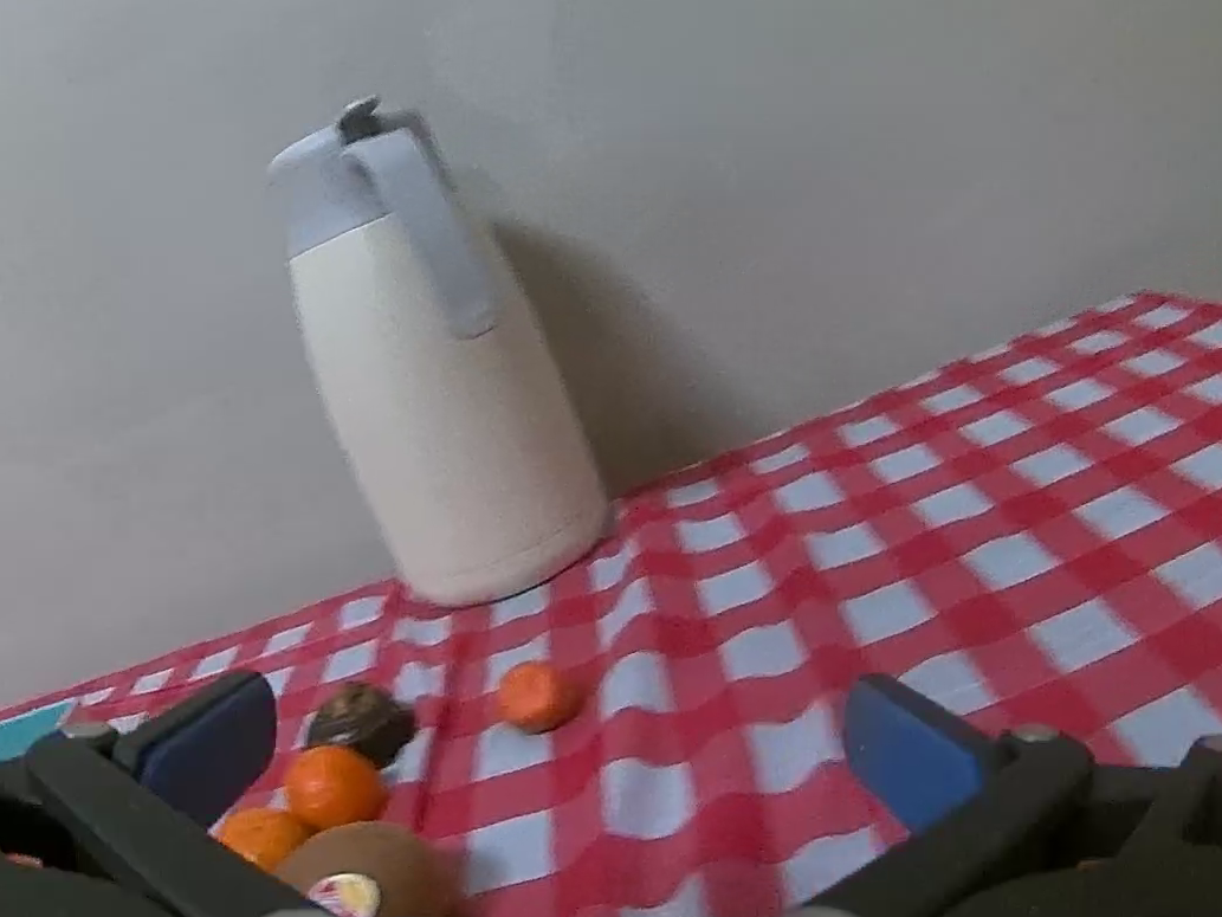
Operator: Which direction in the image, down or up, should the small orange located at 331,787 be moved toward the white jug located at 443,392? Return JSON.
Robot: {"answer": "up"}
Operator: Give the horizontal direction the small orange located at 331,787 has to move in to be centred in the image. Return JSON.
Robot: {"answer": "right"}
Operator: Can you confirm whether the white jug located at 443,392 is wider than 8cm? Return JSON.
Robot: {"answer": true}
